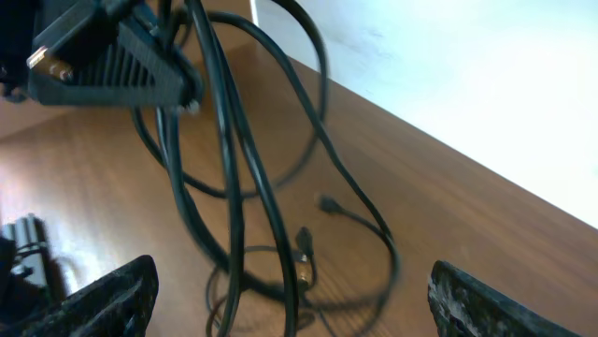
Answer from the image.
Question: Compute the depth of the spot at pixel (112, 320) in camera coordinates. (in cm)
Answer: 7.2 cm

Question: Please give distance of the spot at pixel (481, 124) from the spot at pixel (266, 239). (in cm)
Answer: 45.6 cm

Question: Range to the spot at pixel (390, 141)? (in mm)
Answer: 677 mm

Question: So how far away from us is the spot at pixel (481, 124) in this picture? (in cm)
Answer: 57.4 cm

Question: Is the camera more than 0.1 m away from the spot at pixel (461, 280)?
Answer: no

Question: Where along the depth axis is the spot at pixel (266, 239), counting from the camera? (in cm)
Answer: 52.2 cm

